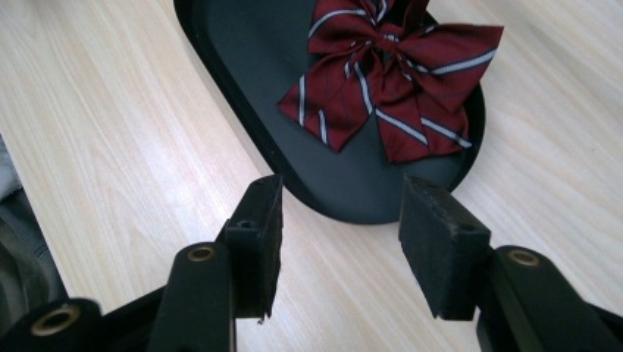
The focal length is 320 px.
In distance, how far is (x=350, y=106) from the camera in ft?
0.809

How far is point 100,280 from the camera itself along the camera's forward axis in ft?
0.832

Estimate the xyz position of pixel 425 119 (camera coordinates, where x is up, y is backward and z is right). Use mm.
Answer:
(42, -233, 84)

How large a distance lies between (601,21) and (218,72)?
0.303m

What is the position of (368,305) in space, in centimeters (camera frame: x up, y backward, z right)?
(-9.1, -22.3, 4.1)

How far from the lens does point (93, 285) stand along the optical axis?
0.833 feet

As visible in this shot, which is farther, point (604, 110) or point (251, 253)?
point (604, 110)

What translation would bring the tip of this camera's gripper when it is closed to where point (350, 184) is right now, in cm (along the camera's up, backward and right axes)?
(0.3, -12.8, 2.1)

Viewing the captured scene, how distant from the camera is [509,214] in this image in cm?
22.2

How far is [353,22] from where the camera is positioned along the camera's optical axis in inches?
8.86

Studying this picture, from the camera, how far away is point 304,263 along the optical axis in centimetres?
23.5

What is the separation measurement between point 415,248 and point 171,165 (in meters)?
0.229

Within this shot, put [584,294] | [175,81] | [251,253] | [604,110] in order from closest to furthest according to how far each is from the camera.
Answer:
1. [251,253]
2. [584,294]
3. [604,110]
4. [175,81]

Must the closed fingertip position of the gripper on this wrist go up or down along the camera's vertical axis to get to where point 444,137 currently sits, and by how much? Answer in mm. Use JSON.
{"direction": "up", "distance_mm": 37}

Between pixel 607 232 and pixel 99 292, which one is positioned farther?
pixel 99 292

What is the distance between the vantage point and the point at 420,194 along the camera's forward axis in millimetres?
90

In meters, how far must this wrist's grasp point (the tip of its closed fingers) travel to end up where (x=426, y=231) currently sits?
0.036

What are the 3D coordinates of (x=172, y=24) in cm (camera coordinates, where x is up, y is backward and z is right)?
(14.2, -29.4, -12.8)

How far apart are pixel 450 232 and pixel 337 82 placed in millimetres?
197

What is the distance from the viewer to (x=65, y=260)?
0.262 metres

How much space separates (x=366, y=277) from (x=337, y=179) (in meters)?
0.074

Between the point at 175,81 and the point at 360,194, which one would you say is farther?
the point at 175,81

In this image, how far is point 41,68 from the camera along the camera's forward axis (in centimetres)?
30.5

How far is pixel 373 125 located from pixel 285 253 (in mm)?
118

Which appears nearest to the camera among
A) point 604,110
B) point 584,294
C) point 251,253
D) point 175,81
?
point 251,253

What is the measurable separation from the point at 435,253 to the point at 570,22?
0.897ft

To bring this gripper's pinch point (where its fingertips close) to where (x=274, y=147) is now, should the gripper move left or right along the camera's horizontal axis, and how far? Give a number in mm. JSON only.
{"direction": "left", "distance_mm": 38}
